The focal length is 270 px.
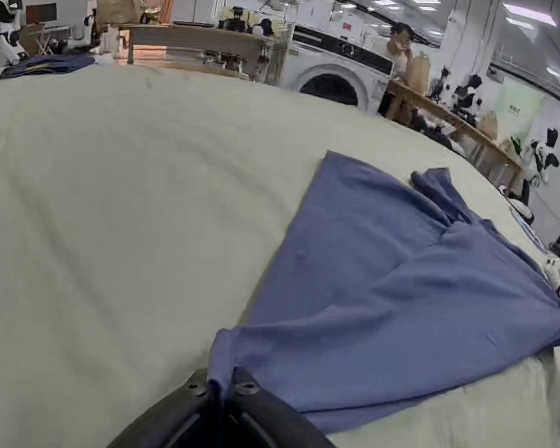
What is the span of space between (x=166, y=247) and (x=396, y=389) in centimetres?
19.3

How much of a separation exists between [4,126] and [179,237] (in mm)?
381

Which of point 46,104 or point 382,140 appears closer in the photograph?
point 46,104

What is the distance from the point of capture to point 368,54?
1238mm

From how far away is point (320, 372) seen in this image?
0.484ft

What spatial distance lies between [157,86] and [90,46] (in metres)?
3.477

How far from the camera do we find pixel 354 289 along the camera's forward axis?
0.202m

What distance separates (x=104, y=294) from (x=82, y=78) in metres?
0.676

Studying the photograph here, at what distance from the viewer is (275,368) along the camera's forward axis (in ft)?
0.453

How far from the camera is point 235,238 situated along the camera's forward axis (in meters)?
0.214

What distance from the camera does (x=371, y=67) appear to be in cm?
128.3

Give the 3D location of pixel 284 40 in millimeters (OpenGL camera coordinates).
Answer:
(76, 940, -1209)

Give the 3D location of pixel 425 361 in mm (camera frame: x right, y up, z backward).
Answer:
(119, -100, -176)

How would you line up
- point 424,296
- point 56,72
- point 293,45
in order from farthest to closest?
point 293,45
point 56,72
point 424,296

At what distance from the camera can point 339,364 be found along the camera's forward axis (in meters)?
0.155

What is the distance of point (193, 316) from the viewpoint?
5.90 inches

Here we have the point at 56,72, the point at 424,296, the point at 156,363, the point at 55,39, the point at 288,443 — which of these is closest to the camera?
the point at 288,443

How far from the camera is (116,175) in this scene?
22.8 cm

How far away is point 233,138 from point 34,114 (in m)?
0.341

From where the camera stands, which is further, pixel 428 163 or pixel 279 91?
pixel 279 91

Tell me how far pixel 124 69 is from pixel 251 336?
894mm

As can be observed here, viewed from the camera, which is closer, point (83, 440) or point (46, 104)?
point (83, 440)

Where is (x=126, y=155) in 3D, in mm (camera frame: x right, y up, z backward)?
(-166, 81, -261)
